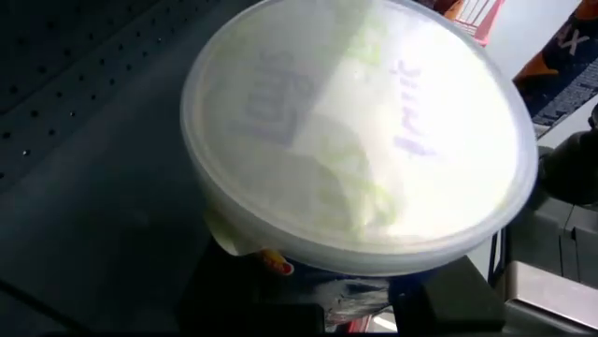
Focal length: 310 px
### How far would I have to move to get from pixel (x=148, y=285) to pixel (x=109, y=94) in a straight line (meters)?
~0.200 m

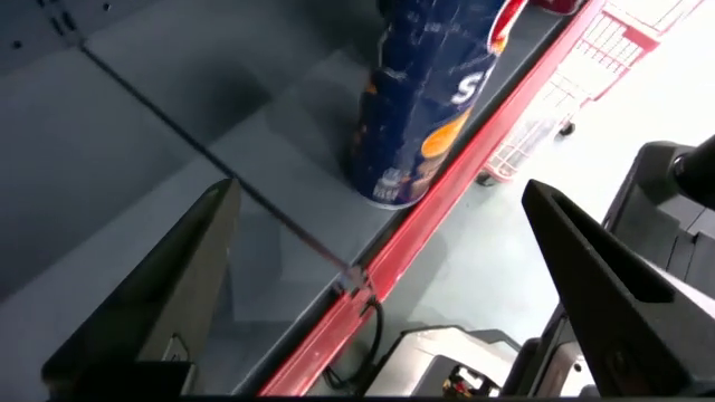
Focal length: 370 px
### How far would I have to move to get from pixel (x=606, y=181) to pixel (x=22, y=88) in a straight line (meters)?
~1.715 m

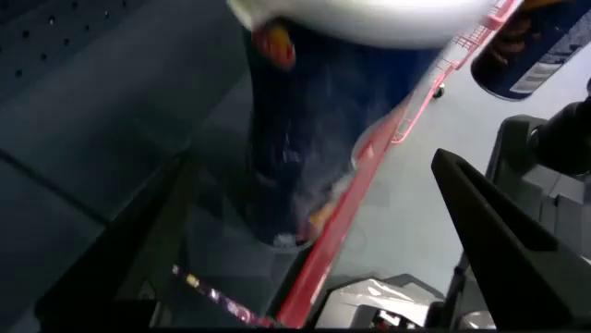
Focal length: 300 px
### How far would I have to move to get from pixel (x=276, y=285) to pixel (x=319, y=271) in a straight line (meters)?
~0.039 m

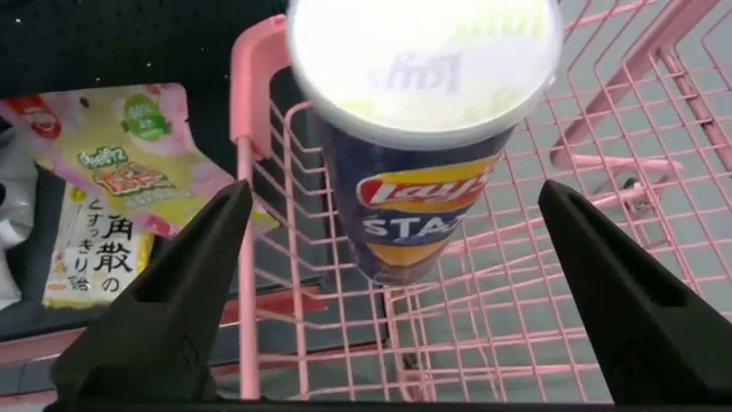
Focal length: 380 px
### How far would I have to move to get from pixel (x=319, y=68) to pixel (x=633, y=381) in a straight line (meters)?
~0.098 m

